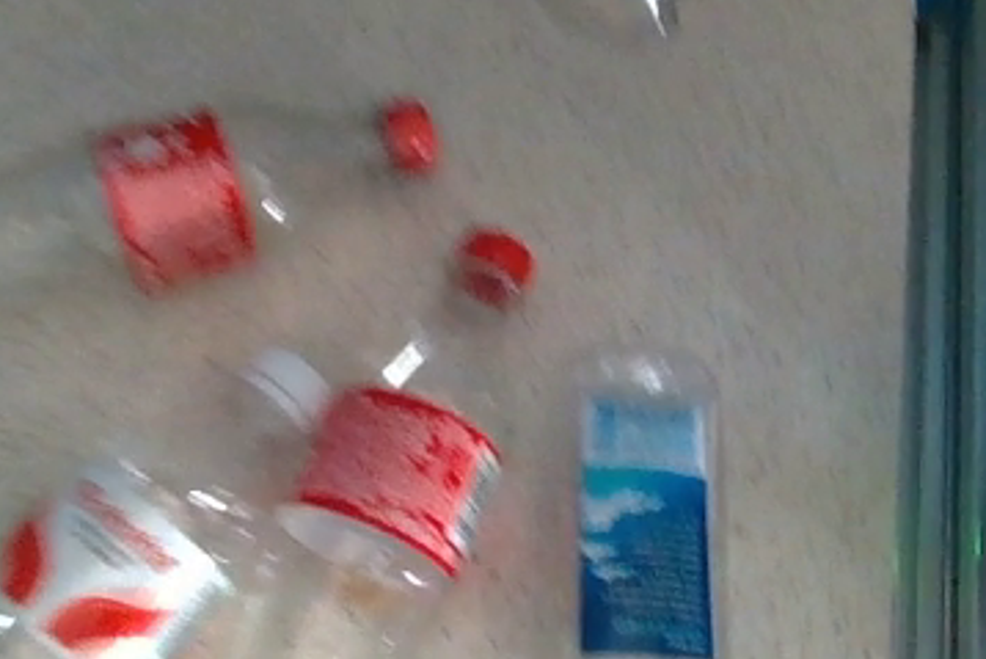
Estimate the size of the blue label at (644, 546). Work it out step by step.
Real span ≈ 8.3 cm
Edges: (642, 405), (647, 653)
Apparent span = sqrt((647 - 642)^2 + (653 - 405)^2) = 248 px
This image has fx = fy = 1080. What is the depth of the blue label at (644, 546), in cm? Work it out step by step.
Distance from the camera = focal length * real span / apparent span = 1080 * 8.3 / 248 = 36.1 cm
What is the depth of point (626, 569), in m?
0.33
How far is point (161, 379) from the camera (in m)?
0.41
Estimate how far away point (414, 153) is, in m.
0.42
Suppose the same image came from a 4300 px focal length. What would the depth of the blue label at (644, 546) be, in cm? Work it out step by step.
Distance from the camera = focal length * real span / apparent span = 4300 * 8.3 / 248 = 143.9 cm
